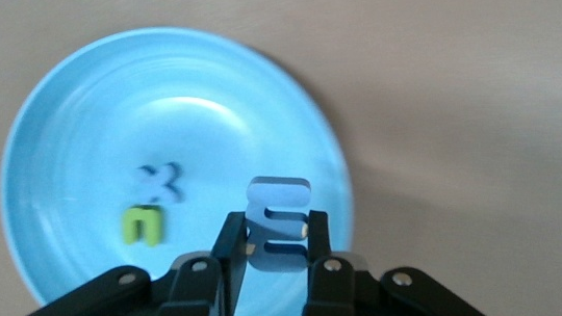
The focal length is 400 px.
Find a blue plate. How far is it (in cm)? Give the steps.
Position in the image: (153, 99)
Edges: (1, 182), (326, 124)
Apparent size = √((326 − 1)² + (182 − 124)²) = 330 px
Actual size ≈ 18.9 cm
Distance = focal length × actual size ÷ apparent size = 400 × 18.9 ÷ 330 = 22.9 cm
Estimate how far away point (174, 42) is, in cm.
21.9
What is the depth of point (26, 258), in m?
0.23
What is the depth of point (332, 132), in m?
0.23
